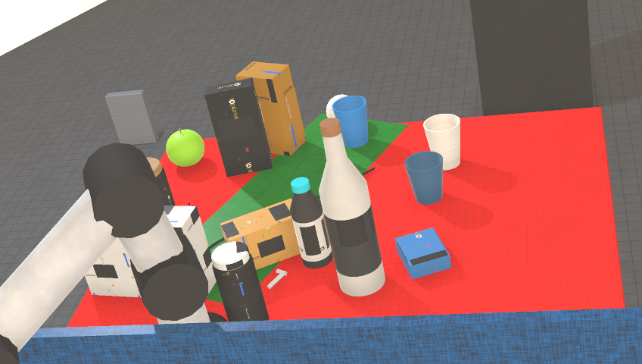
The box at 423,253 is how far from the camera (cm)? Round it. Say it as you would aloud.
One hundred sixty-seven centimetres.
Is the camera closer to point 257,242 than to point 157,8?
Yep.
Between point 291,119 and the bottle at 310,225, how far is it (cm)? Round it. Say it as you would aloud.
Forty-two centimetres.
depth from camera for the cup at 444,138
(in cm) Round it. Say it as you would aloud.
One hundred eighty-seven centimetres.
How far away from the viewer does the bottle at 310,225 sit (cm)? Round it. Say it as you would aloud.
One hundred sixty-nine centimetres.
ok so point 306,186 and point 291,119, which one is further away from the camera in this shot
Point 291,119.
